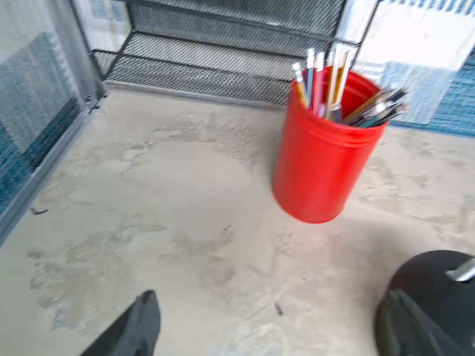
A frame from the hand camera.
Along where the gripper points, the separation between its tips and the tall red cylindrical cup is 18.3 centimeters.
